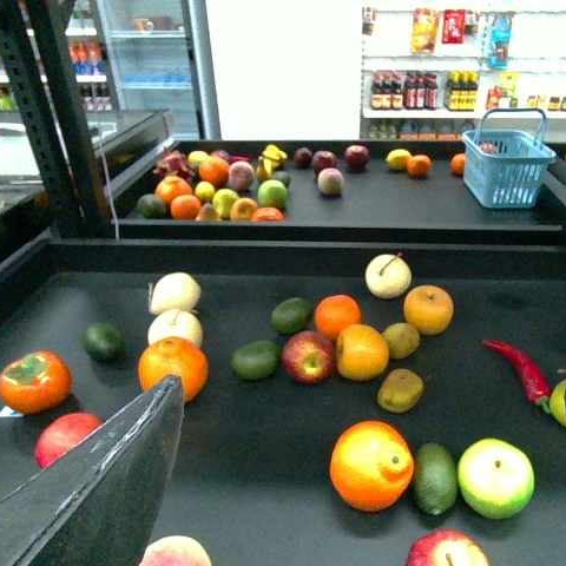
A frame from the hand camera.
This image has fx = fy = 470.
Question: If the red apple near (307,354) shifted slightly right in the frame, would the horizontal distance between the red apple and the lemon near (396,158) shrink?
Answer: yes

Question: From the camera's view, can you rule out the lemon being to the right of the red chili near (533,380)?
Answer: yes

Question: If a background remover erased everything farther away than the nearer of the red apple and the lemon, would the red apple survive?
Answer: yes

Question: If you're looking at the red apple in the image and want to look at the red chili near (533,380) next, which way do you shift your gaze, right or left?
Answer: right

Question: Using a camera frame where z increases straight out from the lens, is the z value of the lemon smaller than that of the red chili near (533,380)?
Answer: no

